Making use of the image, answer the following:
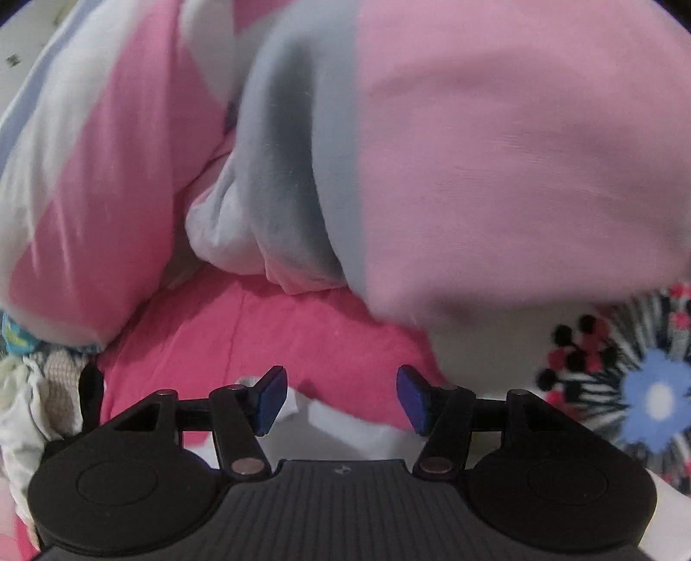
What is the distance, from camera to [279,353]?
0.205 meters

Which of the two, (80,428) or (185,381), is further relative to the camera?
(80,428)

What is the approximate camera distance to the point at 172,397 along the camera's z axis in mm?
83

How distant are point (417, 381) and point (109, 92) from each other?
0.218 meters

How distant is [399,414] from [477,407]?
0.068m

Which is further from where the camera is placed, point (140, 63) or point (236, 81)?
point (236, 81)

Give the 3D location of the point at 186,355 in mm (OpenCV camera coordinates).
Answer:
(-138, 51, 260)

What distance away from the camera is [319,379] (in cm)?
18.0

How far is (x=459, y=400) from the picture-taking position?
0.087m

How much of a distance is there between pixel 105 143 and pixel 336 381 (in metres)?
0.198

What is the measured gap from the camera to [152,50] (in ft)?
0.384

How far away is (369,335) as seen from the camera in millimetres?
176

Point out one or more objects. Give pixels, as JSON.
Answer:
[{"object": "flowered striped cloth", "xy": [639, 389]}]

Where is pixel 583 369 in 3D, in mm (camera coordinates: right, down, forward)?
(104, 31, 110)

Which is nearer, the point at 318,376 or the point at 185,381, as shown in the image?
the point at 318,376

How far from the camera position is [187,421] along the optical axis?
0.261 feet

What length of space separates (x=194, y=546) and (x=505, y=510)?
0.159ft

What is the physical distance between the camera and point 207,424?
0.272ft
